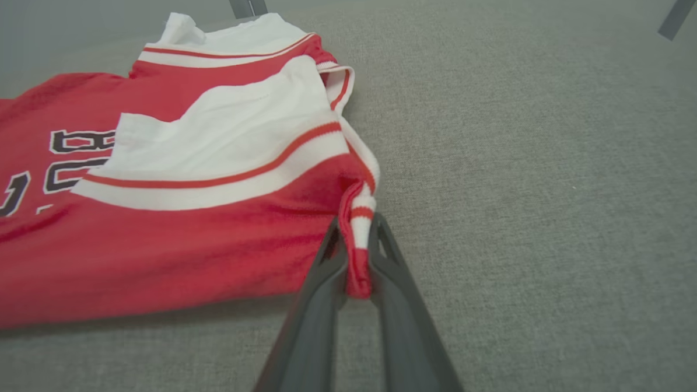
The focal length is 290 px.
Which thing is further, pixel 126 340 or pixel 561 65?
pixel 561 65

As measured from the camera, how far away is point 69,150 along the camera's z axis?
178 millimetres

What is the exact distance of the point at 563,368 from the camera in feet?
0.339

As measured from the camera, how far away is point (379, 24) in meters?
0.268

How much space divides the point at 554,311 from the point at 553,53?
0.665 ft

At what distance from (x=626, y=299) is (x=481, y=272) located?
0.059 metres

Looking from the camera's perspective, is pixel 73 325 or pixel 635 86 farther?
pixel 635 86

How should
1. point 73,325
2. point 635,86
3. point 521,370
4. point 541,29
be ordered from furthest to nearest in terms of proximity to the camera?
1. point 541,29
2. point 635,86
3. point 73,325
4. point 521,370

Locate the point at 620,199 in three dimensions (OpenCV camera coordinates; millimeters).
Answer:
(135, 2, 138)

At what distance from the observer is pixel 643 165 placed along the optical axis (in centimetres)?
14.9

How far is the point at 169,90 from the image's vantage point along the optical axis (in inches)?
7.99

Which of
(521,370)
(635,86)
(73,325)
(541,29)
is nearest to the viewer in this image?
(521,370)

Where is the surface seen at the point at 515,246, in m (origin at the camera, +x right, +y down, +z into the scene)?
(0.076, 0.023, 0.129)

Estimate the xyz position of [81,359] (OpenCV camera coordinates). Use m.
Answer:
(-0.119, 0.073, 0.121)

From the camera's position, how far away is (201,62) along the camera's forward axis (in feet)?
0.713

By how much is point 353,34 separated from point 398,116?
126 millimetres

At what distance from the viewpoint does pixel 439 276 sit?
0.125 m

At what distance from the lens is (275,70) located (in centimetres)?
20.3

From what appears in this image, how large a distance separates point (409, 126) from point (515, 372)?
133 millimetres

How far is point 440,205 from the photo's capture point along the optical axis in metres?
0.144

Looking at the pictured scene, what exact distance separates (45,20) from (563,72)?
0.910m

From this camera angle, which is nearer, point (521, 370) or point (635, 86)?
point (521, 370)

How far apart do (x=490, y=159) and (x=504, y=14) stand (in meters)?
0.199
